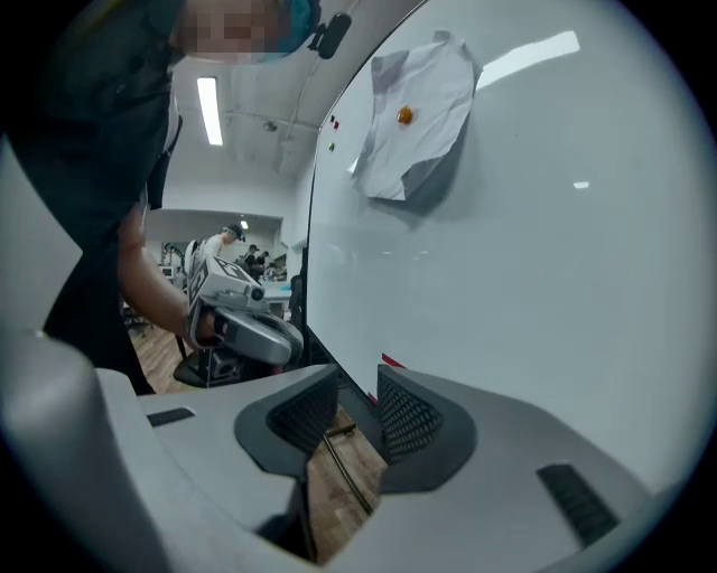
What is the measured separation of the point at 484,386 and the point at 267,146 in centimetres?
378.8

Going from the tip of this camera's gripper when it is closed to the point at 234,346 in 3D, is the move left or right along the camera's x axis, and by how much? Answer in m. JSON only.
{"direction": "left", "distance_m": 0.116}

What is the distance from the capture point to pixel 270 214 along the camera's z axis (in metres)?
3.129

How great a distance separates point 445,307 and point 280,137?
10.795ft

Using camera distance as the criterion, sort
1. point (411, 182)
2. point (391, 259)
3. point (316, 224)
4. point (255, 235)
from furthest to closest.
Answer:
1. point (255, 235)
2. point (316, 224)
3. point (391, 259)
4. point (411, 182)

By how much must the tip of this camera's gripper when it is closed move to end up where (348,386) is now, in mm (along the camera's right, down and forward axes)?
(-15, 163, 220)

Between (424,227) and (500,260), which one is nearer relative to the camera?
(500,260)

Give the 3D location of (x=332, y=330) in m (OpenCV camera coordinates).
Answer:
(-0.070, 0.120, 0.429)

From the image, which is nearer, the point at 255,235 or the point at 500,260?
the point at 500,260

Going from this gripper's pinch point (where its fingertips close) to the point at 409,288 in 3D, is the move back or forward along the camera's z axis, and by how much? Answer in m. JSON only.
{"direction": "forward", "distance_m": 0.102}

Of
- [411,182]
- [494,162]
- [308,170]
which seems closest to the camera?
[494,162]

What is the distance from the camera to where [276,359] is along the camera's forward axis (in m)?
0.136

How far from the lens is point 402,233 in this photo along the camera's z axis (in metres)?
0.219

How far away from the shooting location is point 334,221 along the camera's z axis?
1.389 feet

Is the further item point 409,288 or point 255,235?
point 255,235

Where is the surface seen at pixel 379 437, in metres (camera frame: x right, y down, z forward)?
(0.030, 0.228, 0.202)

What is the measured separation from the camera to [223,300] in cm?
17.4

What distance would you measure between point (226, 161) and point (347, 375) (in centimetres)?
432.4

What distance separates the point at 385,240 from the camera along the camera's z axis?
0.249m

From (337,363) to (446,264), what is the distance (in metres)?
0.351

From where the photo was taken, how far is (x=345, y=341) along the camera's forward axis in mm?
361

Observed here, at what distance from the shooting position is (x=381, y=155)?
245mm

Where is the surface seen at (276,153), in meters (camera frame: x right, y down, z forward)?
(-1.574, -2.483, 2.563)

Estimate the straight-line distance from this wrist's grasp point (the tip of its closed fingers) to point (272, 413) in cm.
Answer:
6.4

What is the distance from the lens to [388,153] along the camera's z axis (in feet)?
0.757

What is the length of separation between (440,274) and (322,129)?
844mm

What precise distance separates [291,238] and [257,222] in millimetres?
1318
